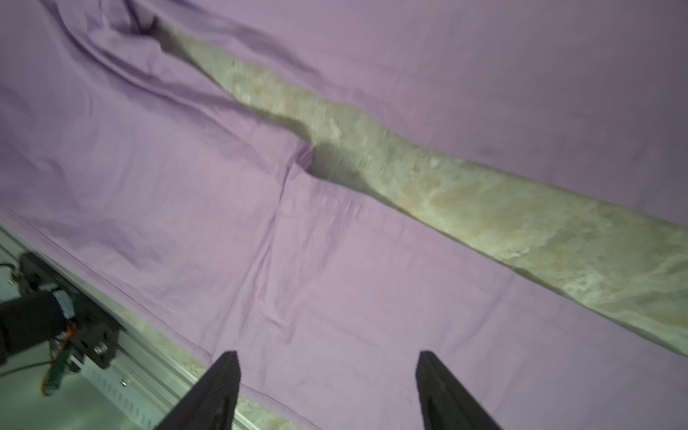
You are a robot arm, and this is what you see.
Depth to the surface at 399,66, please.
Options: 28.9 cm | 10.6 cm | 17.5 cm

17.5 cm

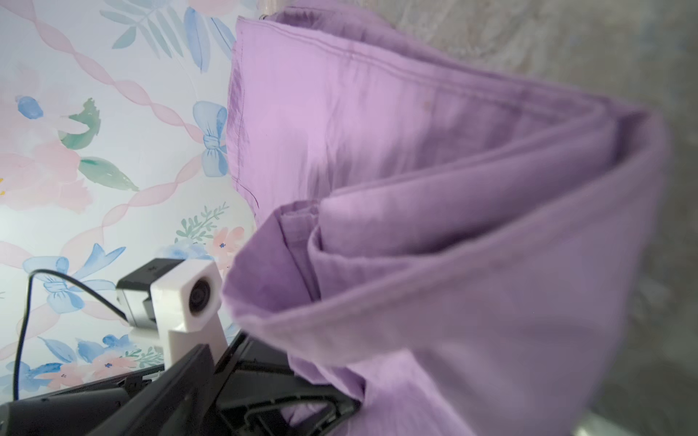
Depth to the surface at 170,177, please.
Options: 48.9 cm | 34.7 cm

48.9 cm

